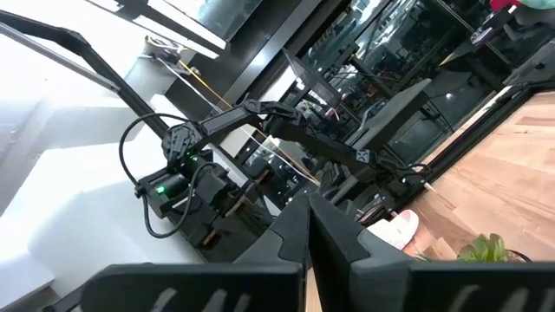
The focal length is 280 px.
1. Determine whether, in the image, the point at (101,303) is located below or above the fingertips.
below
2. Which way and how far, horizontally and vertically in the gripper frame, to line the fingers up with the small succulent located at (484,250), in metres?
right: 0.195 metres, then down: 0.135 metres
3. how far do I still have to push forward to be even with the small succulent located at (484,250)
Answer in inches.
5.4 inches
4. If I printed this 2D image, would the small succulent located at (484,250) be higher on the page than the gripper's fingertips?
no
